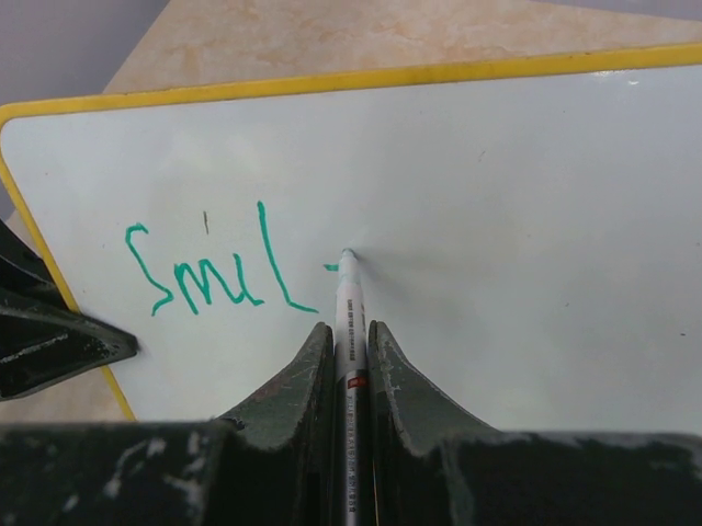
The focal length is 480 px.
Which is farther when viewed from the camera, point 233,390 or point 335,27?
point 335,27

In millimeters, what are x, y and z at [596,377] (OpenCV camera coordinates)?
(109, 51, 205)

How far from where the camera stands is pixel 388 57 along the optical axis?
502mm

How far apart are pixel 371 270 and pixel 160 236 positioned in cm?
10.0

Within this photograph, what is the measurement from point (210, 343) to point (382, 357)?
167 millimetres

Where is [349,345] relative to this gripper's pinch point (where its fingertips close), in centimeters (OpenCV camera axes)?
(-0.2, 0.0, -2.8)

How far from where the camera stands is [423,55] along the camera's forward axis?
0.490 meters

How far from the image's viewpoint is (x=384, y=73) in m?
0.164

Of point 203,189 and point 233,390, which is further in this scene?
point 233,390

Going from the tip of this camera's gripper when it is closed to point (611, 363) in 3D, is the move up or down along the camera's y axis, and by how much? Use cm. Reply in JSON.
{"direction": "down", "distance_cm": 2.2}

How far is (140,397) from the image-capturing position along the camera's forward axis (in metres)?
0.291

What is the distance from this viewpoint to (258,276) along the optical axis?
0.222 metres

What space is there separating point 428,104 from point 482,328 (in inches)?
3.90

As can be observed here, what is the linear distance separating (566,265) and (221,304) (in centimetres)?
15.9

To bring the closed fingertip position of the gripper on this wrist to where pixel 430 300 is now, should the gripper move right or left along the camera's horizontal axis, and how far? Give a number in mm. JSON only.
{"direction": "right", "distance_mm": 33}

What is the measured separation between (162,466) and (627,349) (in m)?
0.208

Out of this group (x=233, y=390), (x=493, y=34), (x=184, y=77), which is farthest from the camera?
(x=184, y=77)

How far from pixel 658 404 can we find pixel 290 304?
0.567 ft

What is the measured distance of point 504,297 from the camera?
197 mm

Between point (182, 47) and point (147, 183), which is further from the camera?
point (182, 47)

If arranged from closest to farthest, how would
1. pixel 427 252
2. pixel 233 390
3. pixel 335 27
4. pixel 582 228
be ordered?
pixel 582 228, pixel 427 252, pixel 233 390, pixel 335 27

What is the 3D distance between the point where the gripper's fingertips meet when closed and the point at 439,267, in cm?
6.3

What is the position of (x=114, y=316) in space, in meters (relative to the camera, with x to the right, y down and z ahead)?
(-0.128, 0.029, 0.260)

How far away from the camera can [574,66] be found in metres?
0.146

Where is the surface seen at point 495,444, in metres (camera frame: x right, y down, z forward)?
(0.010, 0.012, 0.032)

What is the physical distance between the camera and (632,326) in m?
0.187

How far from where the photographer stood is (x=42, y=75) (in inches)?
23.41
